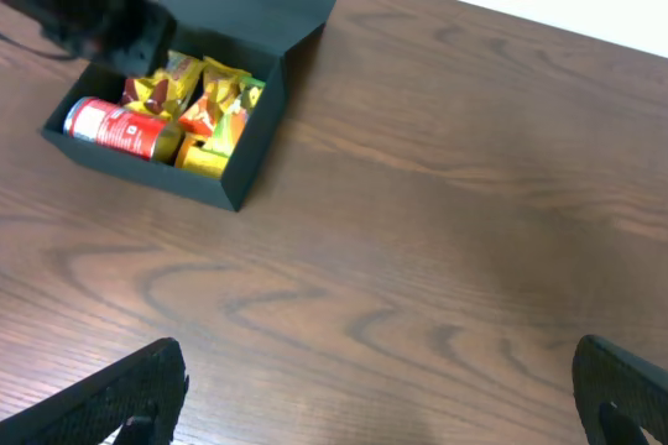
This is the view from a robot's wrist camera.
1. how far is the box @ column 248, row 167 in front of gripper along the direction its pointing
Roughly 15.0 inches ahead of the tips.
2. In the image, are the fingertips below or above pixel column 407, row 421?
The fingertips appear above pixel column 407, row 421 in the image.
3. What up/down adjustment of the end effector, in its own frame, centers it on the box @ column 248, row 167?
Move the gripper 2.6 inches down.
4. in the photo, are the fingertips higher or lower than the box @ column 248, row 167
The fingertips are lower in the photo.
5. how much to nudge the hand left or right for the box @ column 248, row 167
Close to 5.8 inches to the left.
